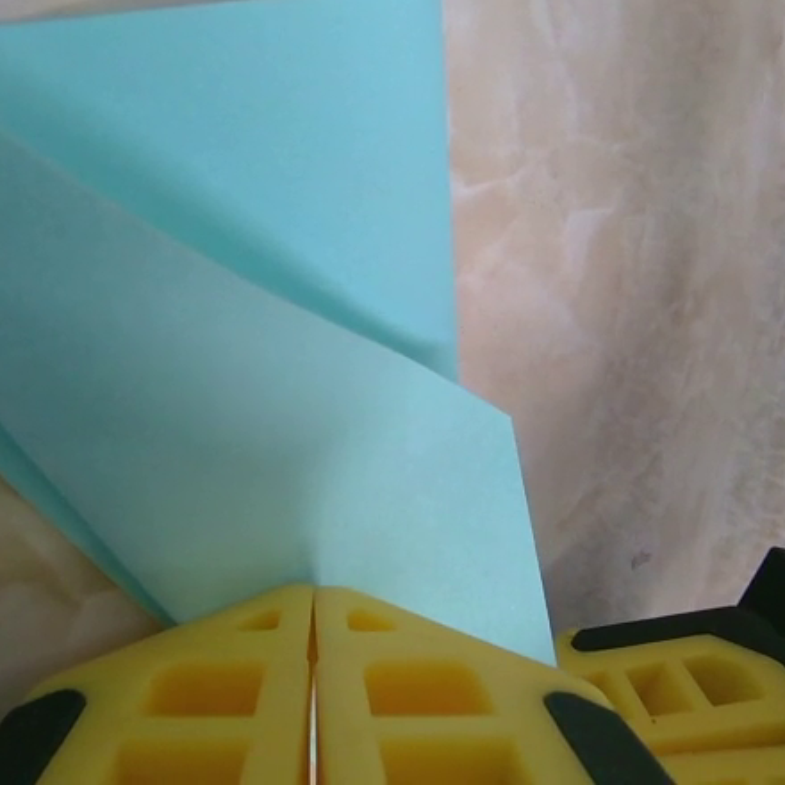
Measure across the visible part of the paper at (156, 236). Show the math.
Real size: about 5.8 cm
Endpoints: (130, 578), (174, 11)
Size in pixels = sqrt((174 - 130)^2 + (578 - 11)^2) = 569 px
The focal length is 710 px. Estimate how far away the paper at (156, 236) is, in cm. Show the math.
Distance = focal length * real size / size in pixels = 710 * 5.8 / 569 = 7.2 cm
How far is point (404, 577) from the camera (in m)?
0.096
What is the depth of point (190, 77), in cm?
6.8
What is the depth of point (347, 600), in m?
0.084
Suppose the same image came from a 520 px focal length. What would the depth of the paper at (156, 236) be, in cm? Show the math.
Distance = focal length * real size / size in pixels = 520 * 5.8 / 569 = 5.3 cm
